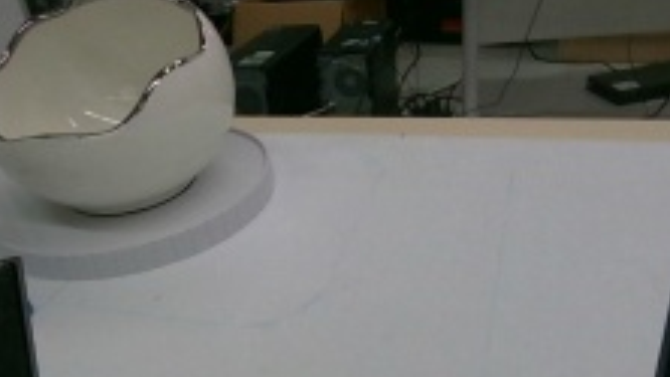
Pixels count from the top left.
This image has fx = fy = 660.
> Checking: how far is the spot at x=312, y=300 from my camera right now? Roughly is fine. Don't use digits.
Twenty-eight centimetres.
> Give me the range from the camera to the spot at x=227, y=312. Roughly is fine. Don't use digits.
Twenty-eight centimetres.
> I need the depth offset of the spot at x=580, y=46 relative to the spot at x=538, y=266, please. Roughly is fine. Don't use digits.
Two hundred twelve centimetres.
